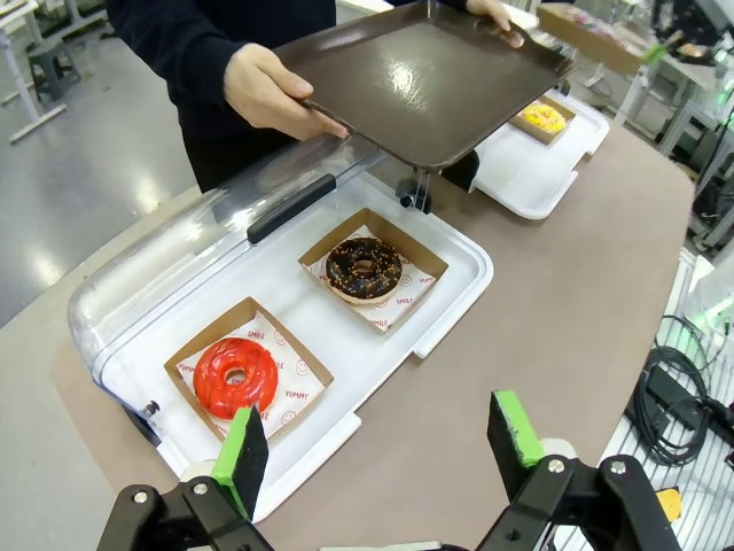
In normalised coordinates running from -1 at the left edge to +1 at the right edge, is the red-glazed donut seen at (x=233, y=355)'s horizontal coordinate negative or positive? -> negative
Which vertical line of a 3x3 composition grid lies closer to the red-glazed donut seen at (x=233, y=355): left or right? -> left
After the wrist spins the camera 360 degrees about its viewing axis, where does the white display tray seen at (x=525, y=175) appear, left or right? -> right
